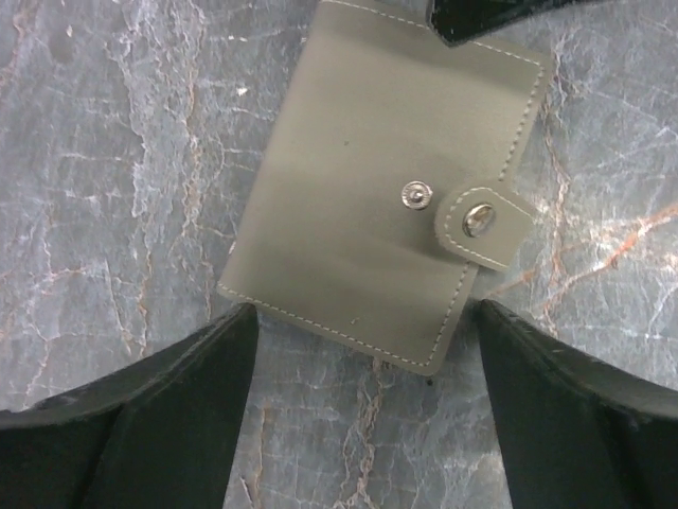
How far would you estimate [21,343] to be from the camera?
0.19 m

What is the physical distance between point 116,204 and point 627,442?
17.8 cm

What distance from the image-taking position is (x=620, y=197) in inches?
5.55

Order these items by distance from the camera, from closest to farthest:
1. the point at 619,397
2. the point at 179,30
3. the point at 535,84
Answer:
the point at 619,397
the point at 535,84
the point at 179,30

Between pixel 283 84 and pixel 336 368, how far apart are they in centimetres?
10.3

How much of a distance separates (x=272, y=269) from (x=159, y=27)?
104 millimetres

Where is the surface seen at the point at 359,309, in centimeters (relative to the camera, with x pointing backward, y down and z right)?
(-14.8, 1.8, 0.7)

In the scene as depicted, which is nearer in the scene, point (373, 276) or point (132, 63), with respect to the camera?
point (373, 276)

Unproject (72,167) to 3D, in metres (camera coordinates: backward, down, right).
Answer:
(-0.184, -0.034, -0.102)

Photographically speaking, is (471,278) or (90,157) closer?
(471,278)

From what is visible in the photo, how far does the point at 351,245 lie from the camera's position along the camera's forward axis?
0.15 metres

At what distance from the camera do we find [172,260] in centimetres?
17.4

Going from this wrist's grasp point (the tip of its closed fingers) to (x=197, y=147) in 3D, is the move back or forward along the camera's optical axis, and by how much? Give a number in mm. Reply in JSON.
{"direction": "forward", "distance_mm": 24}

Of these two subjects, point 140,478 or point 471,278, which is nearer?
point 140,478

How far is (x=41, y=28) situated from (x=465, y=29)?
0.551 feet

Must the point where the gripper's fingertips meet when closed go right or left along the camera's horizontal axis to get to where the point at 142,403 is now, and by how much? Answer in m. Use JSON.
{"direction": "left", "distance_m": 0.041}

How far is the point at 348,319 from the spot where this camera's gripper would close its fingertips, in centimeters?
0.7

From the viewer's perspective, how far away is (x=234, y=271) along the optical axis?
0.527 feet

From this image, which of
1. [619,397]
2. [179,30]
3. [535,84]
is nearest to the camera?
[619,397]

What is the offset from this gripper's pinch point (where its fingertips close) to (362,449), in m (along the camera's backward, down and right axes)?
(-0.009, 0.048, -0.001)

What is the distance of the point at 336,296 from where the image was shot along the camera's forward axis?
14.9 cm

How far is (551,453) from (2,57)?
0.23 m

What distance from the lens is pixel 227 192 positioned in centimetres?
17.0

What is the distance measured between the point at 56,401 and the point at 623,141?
164 mm

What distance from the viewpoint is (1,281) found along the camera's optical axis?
190mm

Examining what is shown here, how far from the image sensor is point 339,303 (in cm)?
14.9

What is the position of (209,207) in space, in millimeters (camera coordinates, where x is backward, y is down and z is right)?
(-171, -17, -47)
